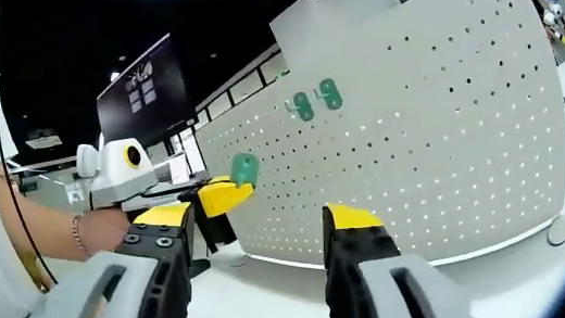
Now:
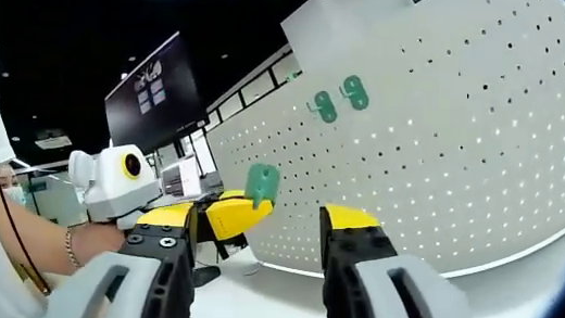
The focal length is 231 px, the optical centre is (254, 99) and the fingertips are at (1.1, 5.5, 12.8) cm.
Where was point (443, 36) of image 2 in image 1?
[427, 35]
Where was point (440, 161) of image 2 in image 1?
[410, 156]
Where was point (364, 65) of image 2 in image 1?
[349, 63]
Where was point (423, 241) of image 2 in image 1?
[397, 231]
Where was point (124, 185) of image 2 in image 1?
[126, 173]
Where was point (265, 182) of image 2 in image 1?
[246, 168]
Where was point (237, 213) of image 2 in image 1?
[224, 195]
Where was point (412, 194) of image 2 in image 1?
[382, 187]
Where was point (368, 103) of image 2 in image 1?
[342, 104]
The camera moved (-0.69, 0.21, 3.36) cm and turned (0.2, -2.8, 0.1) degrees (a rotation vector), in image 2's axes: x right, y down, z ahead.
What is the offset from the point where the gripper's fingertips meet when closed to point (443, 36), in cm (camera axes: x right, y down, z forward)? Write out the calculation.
Match in image 1: (427, 35)
Lens distortion: too large to triangulate
Estimated depth: about 17.8 cm
Right of the camera: about 20.4 cm
Down from the camera: about -6.8 cm
From the fingertips = (right, down, depth) - fingertips = (20.4, -6.8, 17.8) - (1.1, 5.5, 12.8) = (19.3, -12.3, 5.0) cm
Is that point where the fingertips would close? no
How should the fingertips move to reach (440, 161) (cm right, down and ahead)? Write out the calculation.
Match in image 1: (410, 156)
Lens distortion: too large to triangulate
Estimated depth: about 19.4 cm
Right of the camera: about 21.5 cm
Down from the camera: about 7.1 cm
From the fingertips = (right, down, depth) - fingertips = (21.5, 7.1, 19.4) - (1.1, 5.5, 12.8) = (20.4, 1.6, 6.6) cm
Is that point where the fingertips would close? no
